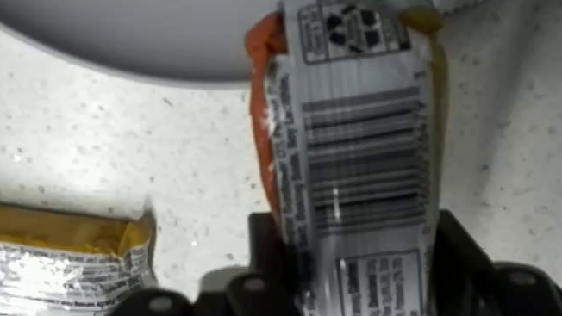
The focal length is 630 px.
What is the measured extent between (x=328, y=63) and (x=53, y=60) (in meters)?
0.120

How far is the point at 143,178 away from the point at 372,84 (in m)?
0.119

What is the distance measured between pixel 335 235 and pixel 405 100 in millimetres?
33

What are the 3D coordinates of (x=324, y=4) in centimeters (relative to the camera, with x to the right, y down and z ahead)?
(0.9, -3.3, 14.0)

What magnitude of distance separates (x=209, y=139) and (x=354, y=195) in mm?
95

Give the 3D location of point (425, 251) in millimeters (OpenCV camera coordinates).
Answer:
(33, 22, 146)

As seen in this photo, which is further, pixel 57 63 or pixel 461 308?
pixel 57 63

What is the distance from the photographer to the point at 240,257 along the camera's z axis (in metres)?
0.239

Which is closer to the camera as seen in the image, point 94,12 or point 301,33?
point 301,33

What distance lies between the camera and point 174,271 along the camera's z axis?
24.1 centimetres

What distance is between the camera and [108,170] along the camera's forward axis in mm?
227

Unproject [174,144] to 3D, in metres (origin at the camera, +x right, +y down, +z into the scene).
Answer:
(-0.038, -0.005, 0.223)

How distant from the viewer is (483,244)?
0.236m

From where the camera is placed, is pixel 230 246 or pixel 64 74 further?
pixel 230 246

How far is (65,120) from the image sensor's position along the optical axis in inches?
8.68

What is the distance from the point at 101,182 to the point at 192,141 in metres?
0.038

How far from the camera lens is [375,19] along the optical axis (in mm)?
138

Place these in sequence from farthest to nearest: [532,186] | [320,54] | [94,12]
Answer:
[532,186]
[94,12]
[320,54]

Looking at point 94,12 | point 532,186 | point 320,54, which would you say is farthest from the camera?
point 532,186

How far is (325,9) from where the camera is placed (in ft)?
0.457

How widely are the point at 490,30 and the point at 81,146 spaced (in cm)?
14.4

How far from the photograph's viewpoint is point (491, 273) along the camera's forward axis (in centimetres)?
13.6

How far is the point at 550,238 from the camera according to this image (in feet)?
0.770
